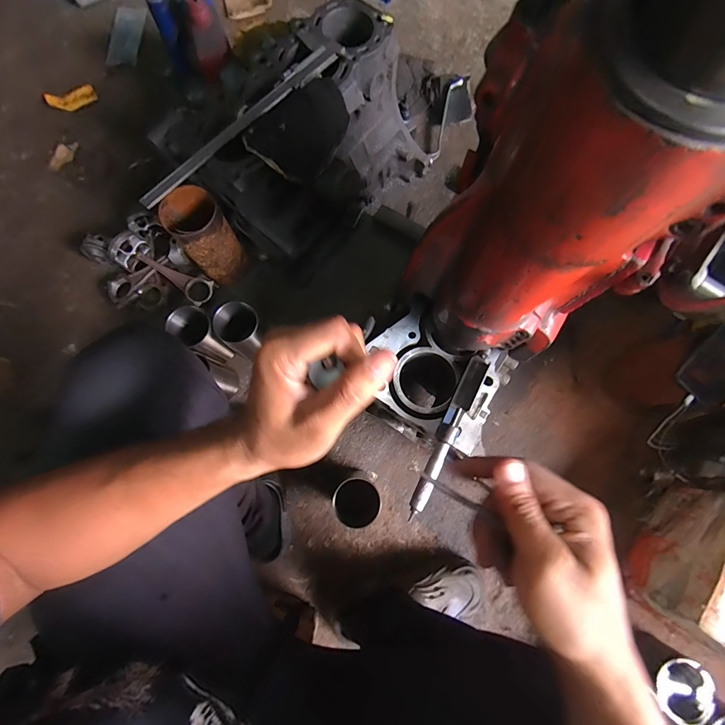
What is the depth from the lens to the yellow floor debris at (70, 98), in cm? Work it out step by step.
Edges: (47, 105), (97, 94)
True size across the line of sight ≈ 12.4 cm
Size in pixels = sqrt((97 - 47)^2 + (105 - 94)^2) = 51 px
Focal length ≈ 360 px
Depth = focal length * true size / size in pixels = 360 * 12.4 / 51 = 87.5 cm
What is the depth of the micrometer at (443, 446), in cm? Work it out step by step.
Edges: (484, 353), (409, 516)
True size across the line of sight ≈ 21.9 cm
Size in pixels = sqrt((484 - 409)^2 + (516 - 353)^2) = 179 px
Depth = focal length * true size / size in pixels = 360 * 21.9 / 179 = 44.0 cm
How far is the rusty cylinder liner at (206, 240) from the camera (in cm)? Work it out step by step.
Edges: (169, 192), (237, 277)
True size across the line of sight ≈ 21.1 cm
Size in pixels = sqrt((237 - 169)^2 + (277 - 192)^2) = 109 px
Depth = focal length * true size / size in pixels = 360 * 21.1 / 109 = 69.7 cm
